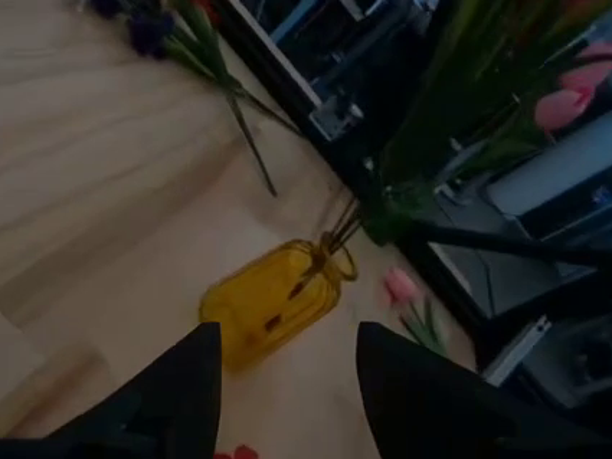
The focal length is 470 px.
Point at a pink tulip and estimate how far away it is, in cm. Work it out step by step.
Position in the image: (403, 289)
Edges: (389, 272), (409, 302)
Apparent span = √((409 - 389)² + (302 - 272)²) = 36 px
Physical span ≈ 4.7 cm
Depth = focal length × physical span / apparent span = 470 × 4.7 / 36 = 61.4 cm
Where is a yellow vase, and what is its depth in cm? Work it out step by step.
Position in the image: (265, 302)
Edges: (255, 259), (300, 331)
Apparent span = √((300 - 255)² + (331 - 259)²) = 85 px
Physical span ≈ 5.8 cm
Depth = focal length × physical span / apparent span = 470 × 5.8 / 85 = 32.1 cm
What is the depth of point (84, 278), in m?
0.289
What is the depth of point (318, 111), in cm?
72.7
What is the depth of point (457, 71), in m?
0.190
